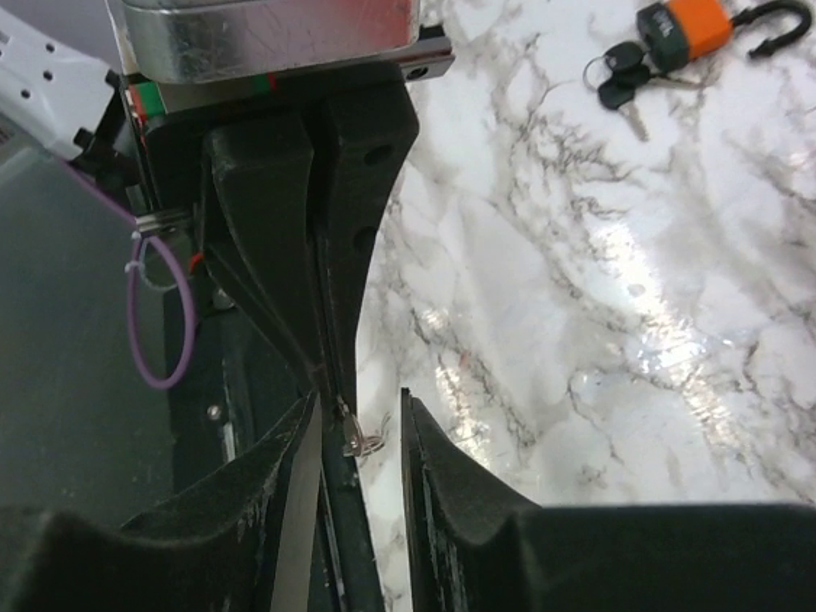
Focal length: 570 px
**After exchanging the two side halves of this picture, would the right half contain the small key at pixel (616, 97)?**
No

**If the camera image were accidentally flipped horizontally once, which side of the gripper would the small key at pixel (616, 97) be on, left or right?**
Left

